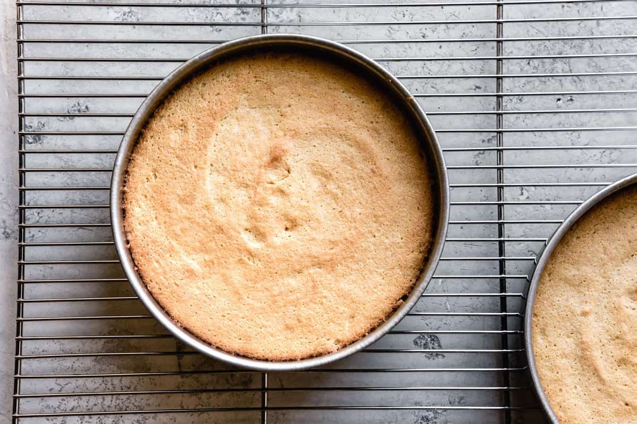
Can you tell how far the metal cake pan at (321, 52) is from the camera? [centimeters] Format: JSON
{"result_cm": 44.8}
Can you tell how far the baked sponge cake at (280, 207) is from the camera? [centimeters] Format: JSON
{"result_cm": 44.1}
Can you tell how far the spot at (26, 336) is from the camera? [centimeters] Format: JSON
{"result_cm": 49.6}
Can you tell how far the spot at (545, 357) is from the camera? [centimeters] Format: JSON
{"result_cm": 45.2}
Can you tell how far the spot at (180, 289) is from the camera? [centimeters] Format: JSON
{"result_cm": 44.4}
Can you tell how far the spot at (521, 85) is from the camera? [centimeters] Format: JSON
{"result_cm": 50.2}
